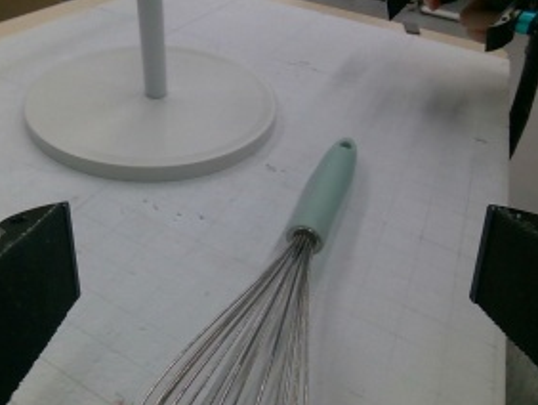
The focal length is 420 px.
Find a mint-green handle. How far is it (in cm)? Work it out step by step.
Pixel: (327, 186)
Opposite edges: (305, 183), (342, 199)
Span in the image = √((342 − 305)² + (199 − 183)²) = 40 px
Physical span ≈ 2.5 cm
Depth = focal length × physical span ÷ span in the image = 420 × 2.5 ÷ 40 = 26.2 cm
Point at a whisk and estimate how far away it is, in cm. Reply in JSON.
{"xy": [233, 383], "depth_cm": 18.4}
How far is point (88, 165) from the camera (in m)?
0.28
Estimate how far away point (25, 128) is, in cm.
32.1
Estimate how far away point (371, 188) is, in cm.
30.0
